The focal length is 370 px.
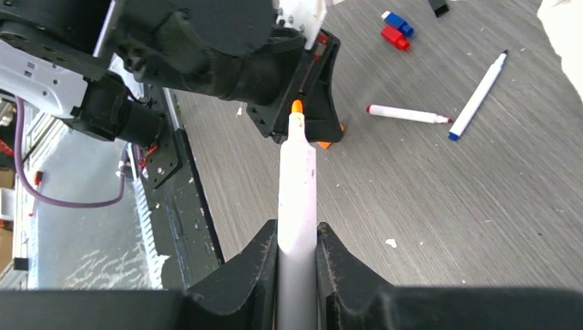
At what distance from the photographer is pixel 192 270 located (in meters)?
0.472

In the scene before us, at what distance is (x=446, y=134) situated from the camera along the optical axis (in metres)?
0.325

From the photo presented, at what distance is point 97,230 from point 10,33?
1.676ft

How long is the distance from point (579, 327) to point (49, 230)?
3.001 feet

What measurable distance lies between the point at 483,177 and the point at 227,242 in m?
0.293

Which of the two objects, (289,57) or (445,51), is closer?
(289,57)

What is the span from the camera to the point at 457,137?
315 mm

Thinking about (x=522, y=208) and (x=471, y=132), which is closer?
(x=522, y=208)

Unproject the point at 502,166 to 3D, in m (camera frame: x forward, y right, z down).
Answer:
(0.289, 0.169, 0.001)

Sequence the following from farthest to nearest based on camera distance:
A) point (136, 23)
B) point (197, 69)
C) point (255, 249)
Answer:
point (197, 69)
point (136, 23)
point (255, 249)

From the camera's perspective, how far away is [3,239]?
2.613 meters

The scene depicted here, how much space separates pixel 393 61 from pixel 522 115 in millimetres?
138

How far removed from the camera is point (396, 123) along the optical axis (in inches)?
14.09

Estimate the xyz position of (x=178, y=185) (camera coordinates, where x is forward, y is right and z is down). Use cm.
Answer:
(53.9, -16.2, 3.0)

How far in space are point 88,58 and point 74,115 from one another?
0.301 m

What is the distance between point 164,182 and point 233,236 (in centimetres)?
17.7

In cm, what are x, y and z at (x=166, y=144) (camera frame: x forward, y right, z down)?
(57.9, -19.2, -3.1)

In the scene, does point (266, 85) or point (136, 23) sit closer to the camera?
point (136, 23)

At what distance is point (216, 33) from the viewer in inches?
7.52

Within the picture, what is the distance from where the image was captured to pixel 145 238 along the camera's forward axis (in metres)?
0.552

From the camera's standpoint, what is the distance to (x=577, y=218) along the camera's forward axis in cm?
25.0

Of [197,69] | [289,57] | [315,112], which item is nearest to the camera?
[197,69]

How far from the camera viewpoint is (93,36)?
22.5 cm
